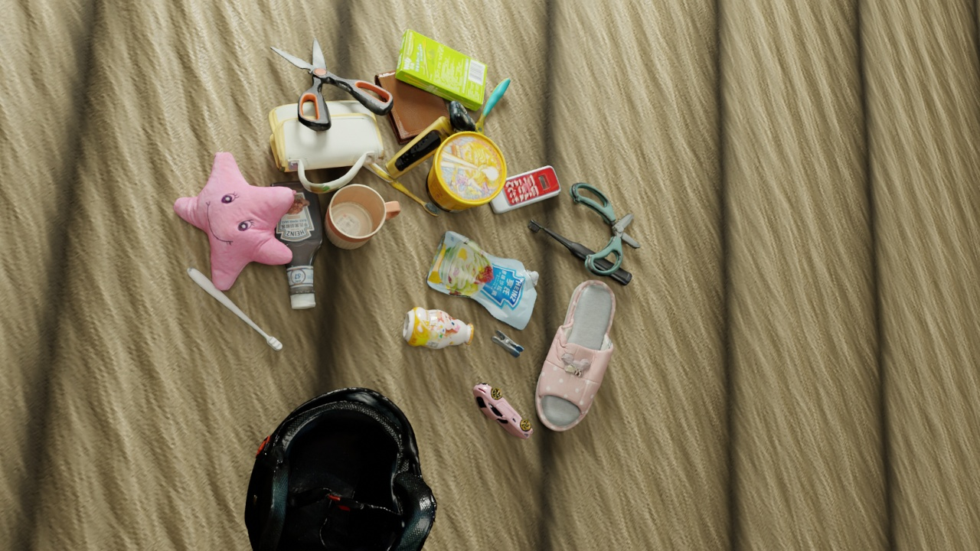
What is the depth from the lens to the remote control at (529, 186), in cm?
123.2
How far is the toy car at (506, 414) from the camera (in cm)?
114.2
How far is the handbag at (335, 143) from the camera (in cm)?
106.5
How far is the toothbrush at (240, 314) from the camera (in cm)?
105.0
